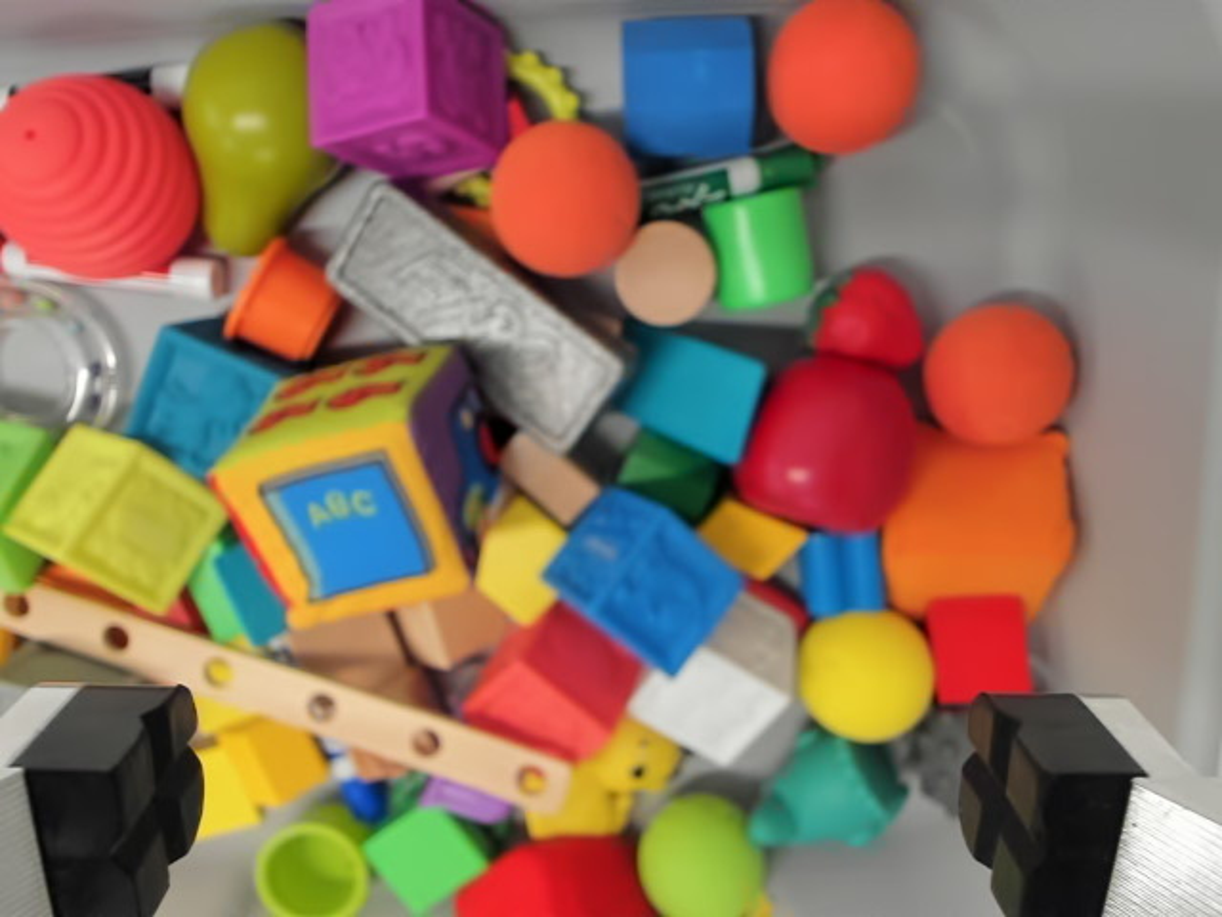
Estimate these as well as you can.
Guess how far the teal rubber toy located at (x=831, y=793) is from the lens. Report lengths in centimeters. Just the number.
46

depth of the small green ball located at (x=701, y=854)
Report lengths in centimeters. Just the number.
47

What's the as-the-crow-flies distance from the round red toy located at (x=831, y=444) to the yellow ball located at (x=865, y=675)? Report lengths in centimeters. Just the number.
11

Test: the teal rubber toy located at (x=831, y=793) width greater than 14 centimeters?
No.

The yellow ball located at (x=865, y=675) is how far from the camera? Report lengths in centimeters. Just the number.
44

Looking at this photo, what's the depth of the silver grey block? Report lengths in centimeters. Just the number.
40

